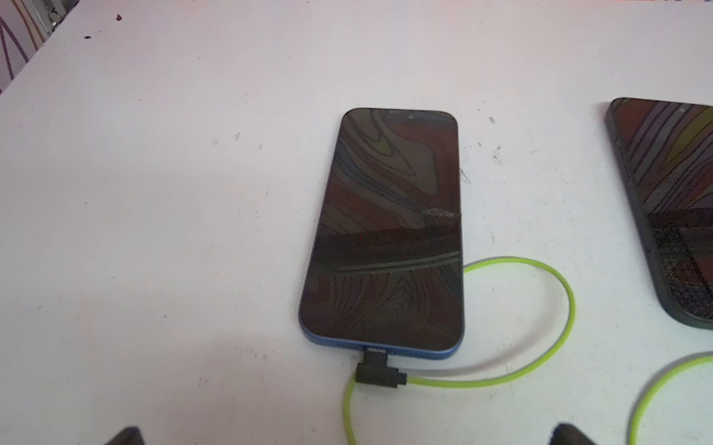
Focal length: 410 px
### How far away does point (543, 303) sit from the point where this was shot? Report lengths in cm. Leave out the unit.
19.2

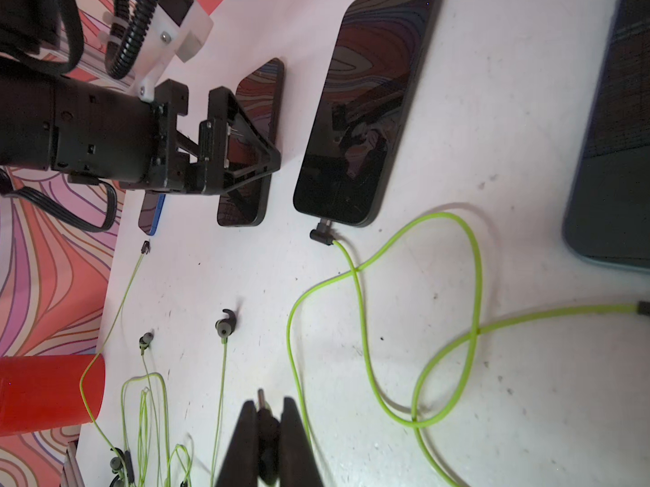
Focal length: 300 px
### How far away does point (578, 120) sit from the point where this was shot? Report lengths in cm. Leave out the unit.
14.6

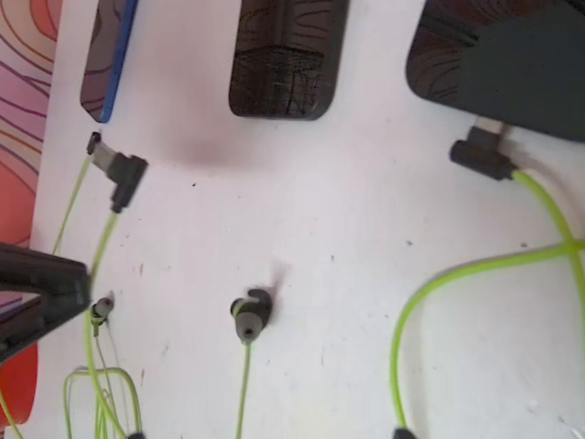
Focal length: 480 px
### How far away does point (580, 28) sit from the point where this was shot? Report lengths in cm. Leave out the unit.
12.9

